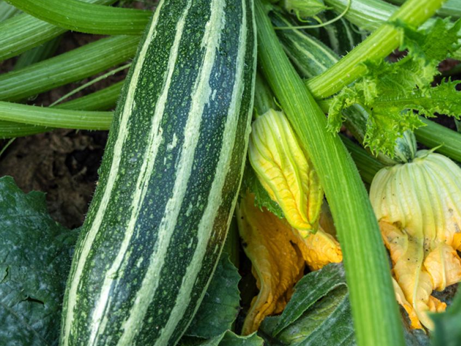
distance from camera to the striped zucchini at pixel (x=165, y=178)? Reply in plain English.

Measured from the camera, the striped zucchini at pixel (x=165, y=178) is 563mm away.

How far away does the zucchini blossom at pixel (x=432, y=229) sit from the point where this was shot? Reply in plain English.

From the viewpoint of this photo, the zucchini blossom at pixel (x=432, y=229) is 605mm away.

Give me the depth of the surface at (x=159, y=310). Reply in plain English.

From where the picture was taken, the surface at (x=159, y=310) is about 559mm away.

What is the distance between the camera and the surface at (x=207, y=48)? Reply in plain English.

The scene depth at the surface at (x=207, y=48) is 592mm.

The surface at (x=339, y=165) is how far from the camera? Reply in plain English.

From the lens, the surface at (x=339, y=165) is about 583mm away.

How far is the surface at (x=82, y=289) from me, looking through this camera? Reply in plain English.

Measured from the camera, the surface at (x=82, y=289) is 556mm away.

